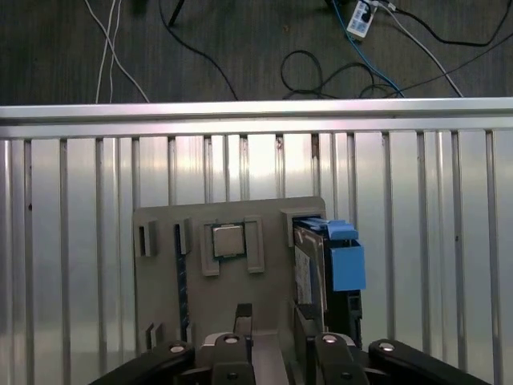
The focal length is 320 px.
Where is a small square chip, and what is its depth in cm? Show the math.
Pixel: (226, 238)
Opposite edges: (228, 224), (228, 257)
Size in the image = 257 - 224 = 33 px
Real size ≈ 3.4 cm
Distance = focal length × real size / size in the image = 320 × 3.4 / 33 = 33.0 cm
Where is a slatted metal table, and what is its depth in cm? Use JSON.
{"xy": [79, 240], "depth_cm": 34.9}
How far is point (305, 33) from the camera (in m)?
1.211
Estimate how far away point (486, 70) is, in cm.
123.1
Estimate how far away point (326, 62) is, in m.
1.211
